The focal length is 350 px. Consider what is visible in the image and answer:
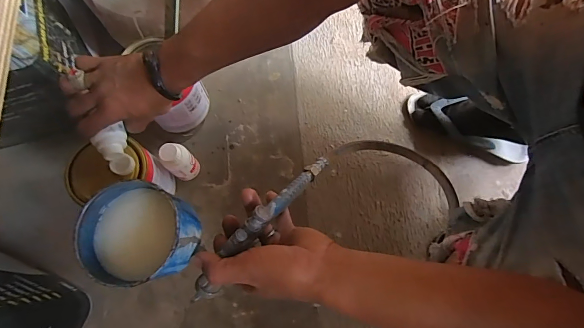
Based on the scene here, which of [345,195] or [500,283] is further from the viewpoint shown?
[345,195]

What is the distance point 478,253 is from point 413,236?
28.6 cm

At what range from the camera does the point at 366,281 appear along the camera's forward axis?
279 millimetres

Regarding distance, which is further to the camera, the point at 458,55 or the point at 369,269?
the point at 458,55

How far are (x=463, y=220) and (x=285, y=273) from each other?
0.229 metres

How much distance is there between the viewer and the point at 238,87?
64.6 cm

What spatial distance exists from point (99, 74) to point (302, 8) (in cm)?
24.9

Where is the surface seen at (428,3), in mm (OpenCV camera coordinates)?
(148, -174, 378)

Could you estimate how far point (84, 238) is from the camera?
0.272 meters

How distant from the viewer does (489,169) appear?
2.245ft

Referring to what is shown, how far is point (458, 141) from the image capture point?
67.7 cm

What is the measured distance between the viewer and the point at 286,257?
0.293 m

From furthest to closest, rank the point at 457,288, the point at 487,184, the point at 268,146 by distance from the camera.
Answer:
the point at 487,184 > the point at 268,146 > the point at 457,288

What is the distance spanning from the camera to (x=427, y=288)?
10.58 inches

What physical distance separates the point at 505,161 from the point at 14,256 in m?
0.879

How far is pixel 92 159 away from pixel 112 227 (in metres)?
0.227

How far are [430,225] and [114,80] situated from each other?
0.562 meters

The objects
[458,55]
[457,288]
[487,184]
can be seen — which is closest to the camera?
[457,288]

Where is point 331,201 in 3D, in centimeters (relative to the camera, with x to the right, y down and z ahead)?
(6.8, 6.5, 60.9)

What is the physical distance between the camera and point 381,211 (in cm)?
62.3

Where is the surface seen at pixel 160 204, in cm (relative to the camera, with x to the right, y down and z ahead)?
(-11.2, 3.5, 29.6)

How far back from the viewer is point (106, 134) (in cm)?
44.1
